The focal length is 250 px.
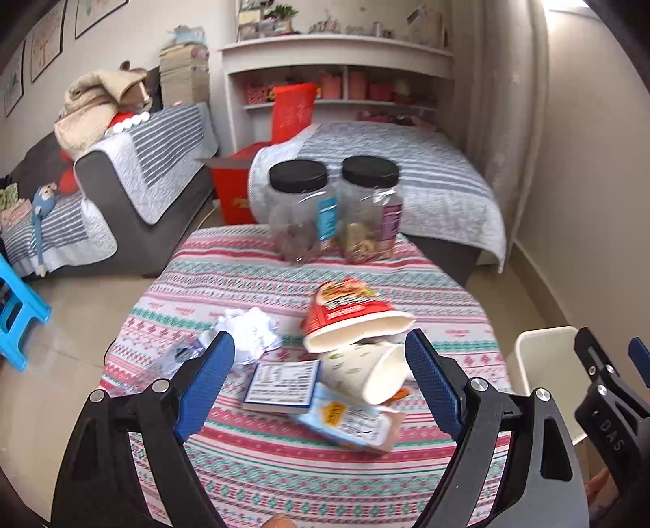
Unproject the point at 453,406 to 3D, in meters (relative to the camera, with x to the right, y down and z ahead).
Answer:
(0.043, 0.045, 0.064)

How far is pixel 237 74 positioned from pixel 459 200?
96.8cm

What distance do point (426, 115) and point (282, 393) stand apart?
1429 mm

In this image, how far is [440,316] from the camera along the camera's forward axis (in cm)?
34.5

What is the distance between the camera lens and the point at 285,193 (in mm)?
341

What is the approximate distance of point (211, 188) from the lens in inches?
44.94

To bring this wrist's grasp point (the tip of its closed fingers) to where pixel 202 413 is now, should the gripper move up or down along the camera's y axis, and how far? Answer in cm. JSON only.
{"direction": "down", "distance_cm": 1.8}

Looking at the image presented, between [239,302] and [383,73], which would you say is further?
[383,73]

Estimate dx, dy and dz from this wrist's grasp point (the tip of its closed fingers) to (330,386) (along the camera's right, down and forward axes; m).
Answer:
(0.012, 0.089, 0.112)

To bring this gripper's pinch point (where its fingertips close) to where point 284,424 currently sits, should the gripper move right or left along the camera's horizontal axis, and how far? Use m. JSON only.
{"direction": "left", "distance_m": 0.040}

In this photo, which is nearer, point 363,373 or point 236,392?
point 363,373

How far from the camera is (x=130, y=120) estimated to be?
51.9cm

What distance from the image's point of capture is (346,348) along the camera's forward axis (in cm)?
25.5

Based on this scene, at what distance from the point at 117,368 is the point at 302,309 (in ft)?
1.049

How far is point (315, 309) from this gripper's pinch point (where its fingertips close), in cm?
15.4

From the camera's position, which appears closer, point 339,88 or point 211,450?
point 211,450

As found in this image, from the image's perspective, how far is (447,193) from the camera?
0.440m

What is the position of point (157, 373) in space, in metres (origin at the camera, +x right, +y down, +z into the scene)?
(-0.227, 0.147, 0.272)

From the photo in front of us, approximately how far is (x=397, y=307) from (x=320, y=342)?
0.160m

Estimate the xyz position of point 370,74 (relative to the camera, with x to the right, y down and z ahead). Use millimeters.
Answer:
(239, -928, 912)

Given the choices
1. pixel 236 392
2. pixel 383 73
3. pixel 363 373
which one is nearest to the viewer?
pixel 363 373

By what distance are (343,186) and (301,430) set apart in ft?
1.093

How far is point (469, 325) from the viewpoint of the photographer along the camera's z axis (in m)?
0.327

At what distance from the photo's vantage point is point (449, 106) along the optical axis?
819 mm

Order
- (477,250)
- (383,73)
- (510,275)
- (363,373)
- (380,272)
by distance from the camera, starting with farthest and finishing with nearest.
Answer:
(383,73)
(510,275)
(477,250)
(380,272)
(363,373)

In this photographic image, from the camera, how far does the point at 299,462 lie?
21.1 centimetres

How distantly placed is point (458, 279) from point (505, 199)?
288mm
